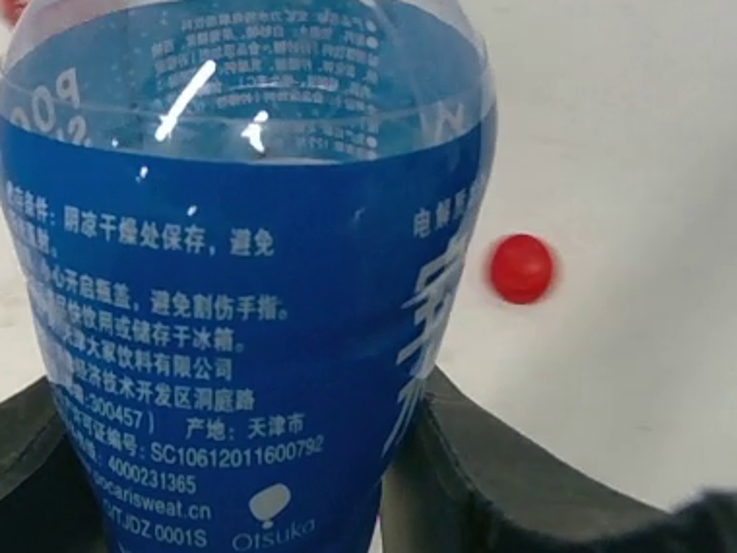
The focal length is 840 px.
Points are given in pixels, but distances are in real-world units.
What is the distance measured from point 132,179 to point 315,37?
21mm

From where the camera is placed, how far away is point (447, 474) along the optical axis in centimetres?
8.6

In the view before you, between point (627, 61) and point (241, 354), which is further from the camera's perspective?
point (627, 61)

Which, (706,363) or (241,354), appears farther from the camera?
(706,363)

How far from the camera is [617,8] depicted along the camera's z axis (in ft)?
1.565

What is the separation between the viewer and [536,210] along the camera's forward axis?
418mm

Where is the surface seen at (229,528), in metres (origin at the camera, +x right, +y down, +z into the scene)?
(-0.015, 0.028, 0.092)

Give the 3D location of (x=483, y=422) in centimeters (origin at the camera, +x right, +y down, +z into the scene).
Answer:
(1.3, 1.7, 10.1)

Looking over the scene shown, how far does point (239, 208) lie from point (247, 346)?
0.014 meters

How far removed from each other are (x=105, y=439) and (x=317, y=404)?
0.90 inches

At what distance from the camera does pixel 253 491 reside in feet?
0.294

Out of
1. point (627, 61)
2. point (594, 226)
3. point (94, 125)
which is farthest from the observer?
point (627, 61)

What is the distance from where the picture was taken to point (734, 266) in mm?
407

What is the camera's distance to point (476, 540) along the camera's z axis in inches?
2.73

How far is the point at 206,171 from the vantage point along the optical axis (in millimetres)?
70

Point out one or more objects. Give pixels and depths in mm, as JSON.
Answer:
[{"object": "blue-labelled bottle", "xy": [249, 274], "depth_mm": 74}]

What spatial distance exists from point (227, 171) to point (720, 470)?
1.134ft

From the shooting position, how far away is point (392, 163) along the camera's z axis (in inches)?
2.98
